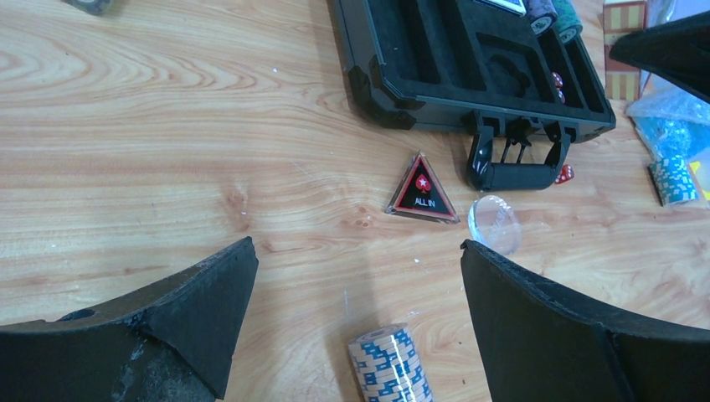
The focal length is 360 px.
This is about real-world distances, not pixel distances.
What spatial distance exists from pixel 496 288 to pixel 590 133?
0.394m

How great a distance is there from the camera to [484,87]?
31.1cm

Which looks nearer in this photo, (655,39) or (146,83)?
(655,39)

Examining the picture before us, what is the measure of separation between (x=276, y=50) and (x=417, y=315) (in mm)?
231

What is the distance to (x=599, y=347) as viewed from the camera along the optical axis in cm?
6.5

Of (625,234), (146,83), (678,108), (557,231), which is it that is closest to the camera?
(146,83)

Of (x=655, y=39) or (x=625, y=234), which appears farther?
(x=625, y=234)

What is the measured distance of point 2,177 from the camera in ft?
0.587

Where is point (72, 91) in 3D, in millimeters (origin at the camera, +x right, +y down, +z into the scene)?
(-167, -65, 206)

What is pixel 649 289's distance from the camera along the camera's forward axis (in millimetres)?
433

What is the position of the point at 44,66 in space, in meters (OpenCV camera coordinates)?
(-0.181, -0.078, 0.204)

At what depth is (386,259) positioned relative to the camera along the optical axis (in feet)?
0.886

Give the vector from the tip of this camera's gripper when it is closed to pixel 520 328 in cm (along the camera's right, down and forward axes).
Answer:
(4.4, 1.6, -5.3)

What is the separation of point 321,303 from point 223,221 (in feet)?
0.265

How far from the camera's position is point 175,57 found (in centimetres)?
24.3

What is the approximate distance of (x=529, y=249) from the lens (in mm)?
351

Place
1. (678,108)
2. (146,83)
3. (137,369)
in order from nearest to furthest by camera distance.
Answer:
(137,369), (146,83), (678,108)

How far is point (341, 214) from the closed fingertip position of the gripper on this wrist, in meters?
0.116

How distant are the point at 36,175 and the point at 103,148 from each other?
3.3 centimetres

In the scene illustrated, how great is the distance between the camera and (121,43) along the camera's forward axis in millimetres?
229

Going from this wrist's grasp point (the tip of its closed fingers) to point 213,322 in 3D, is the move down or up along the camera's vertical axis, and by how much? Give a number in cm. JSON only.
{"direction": "down", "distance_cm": 1.7}

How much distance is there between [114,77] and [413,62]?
217 mm

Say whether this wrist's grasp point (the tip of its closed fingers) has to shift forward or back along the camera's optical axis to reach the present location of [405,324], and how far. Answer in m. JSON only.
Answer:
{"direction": "forward", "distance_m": 0.077}

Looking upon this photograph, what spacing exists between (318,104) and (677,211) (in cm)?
58.7

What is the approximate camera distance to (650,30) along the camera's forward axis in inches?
8.04

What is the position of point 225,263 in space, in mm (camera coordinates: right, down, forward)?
(-43, 19, 115)

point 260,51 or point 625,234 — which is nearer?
point 260,51
